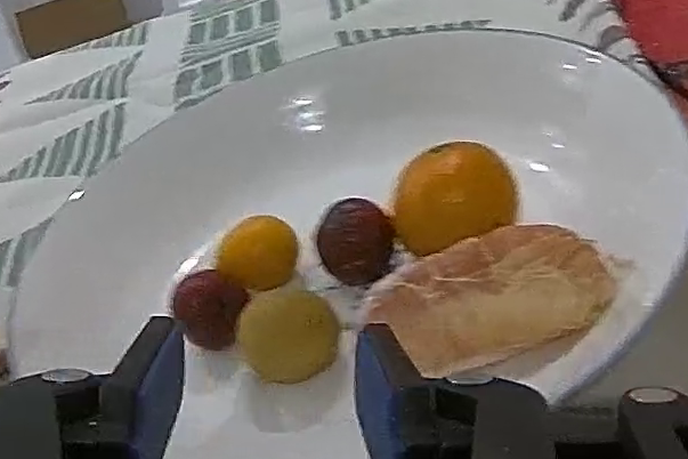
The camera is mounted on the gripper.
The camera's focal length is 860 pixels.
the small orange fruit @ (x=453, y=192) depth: 23.8 cm
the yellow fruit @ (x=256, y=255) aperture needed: 2.4 cm
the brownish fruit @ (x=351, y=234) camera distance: 25.2 cm
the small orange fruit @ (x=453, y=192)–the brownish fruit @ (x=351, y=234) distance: 3.3 cm
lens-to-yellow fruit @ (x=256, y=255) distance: 25.8 cm
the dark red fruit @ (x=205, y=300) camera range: 24.8 cm
